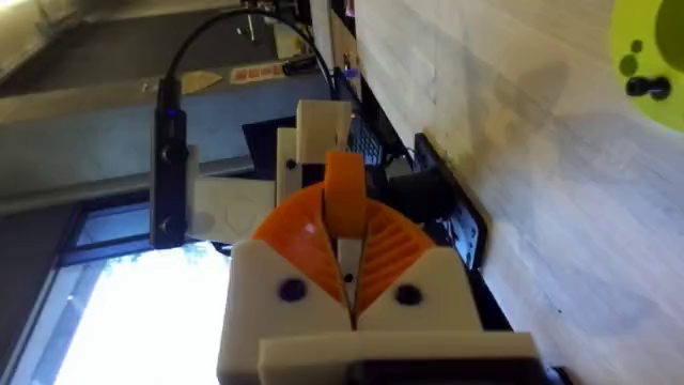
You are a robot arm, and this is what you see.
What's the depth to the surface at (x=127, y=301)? around 254 centimeters
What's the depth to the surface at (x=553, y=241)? around 29 centimeters
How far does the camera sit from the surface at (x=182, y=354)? around 226 centimeters
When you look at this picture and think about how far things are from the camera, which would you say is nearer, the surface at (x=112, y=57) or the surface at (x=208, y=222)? the surface at (x=208, y=222)
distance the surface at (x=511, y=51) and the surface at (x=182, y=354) around 248 centimeters
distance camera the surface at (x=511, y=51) around 30 centimeters
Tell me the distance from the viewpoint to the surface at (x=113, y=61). around 421 centimeters
